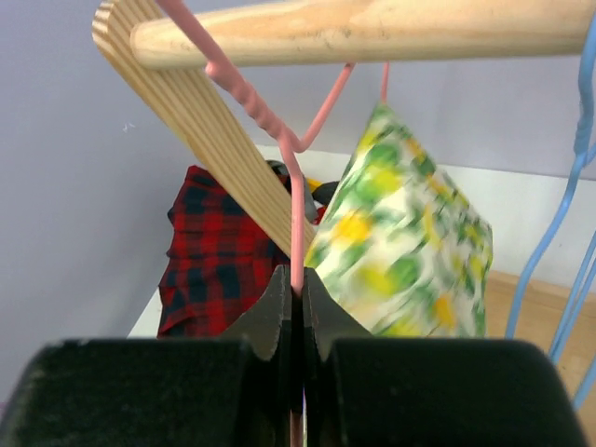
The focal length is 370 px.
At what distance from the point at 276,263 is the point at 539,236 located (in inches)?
18.04

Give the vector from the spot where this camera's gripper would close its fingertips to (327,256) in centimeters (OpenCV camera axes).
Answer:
(1.7, -0.2, 7.5)

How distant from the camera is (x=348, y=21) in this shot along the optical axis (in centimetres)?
14.7

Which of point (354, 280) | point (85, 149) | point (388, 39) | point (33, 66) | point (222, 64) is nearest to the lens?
point (222, 64)

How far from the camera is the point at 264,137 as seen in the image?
981 mm

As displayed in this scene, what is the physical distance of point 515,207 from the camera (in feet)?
2.191

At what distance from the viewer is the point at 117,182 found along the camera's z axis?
782 millimetres

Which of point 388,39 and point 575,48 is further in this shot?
point 388,39

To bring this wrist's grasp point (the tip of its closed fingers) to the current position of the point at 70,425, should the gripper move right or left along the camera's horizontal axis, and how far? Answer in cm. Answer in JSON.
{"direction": "left", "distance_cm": 1.7}

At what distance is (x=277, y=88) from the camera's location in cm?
78.3

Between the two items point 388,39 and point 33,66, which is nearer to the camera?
point 388,39

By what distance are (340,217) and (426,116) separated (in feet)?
1.737

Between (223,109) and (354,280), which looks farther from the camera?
(223,109)

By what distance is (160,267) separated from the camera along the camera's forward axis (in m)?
0.928

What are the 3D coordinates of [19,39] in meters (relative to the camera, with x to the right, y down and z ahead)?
(-0.459, -0.305, 0.587)

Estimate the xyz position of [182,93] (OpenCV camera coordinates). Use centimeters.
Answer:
(-8.4, -9.4, 25.6)

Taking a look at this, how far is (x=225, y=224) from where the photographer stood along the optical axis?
67.9cm

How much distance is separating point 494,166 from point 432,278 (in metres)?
0.594

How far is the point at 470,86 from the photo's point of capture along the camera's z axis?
584 mm

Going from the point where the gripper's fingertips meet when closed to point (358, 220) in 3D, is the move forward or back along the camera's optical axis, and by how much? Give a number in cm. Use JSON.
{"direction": "forward", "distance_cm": 8.1}

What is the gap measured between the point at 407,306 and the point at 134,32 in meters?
0.230

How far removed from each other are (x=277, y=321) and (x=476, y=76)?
60.9 centimetres

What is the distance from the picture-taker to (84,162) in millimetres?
713

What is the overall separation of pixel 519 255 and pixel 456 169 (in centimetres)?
22.3

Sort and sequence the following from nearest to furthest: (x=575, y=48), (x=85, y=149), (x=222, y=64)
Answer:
(x=222, y=64) → (x=575, y=48) → (x=85, y=149)

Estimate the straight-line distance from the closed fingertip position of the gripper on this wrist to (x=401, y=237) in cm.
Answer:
9.7

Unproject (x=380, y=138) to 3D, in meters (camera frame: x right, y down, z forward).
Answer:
(0.054, -0.061, 0.251)
